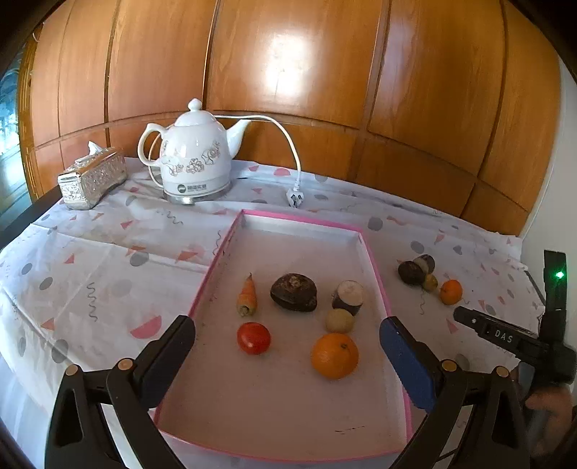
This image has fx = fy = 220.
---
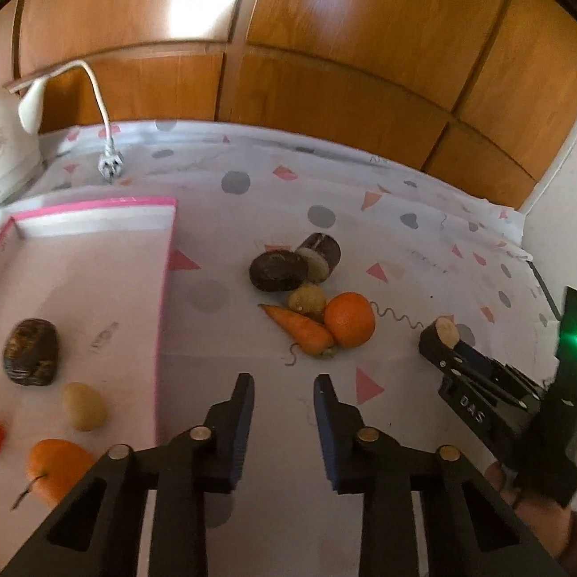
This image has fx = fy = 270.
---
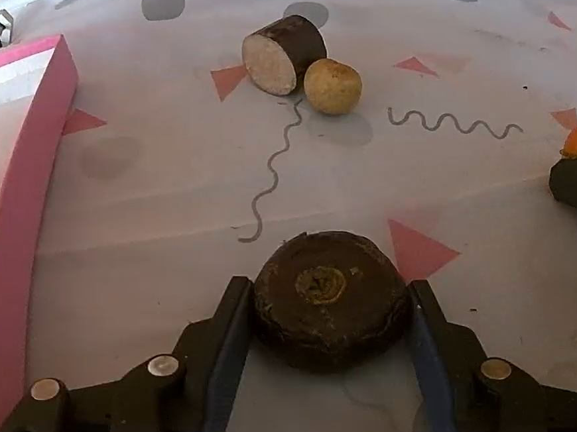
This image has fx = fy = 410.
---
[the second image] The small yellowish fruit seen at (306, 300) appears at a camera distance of 7 in.
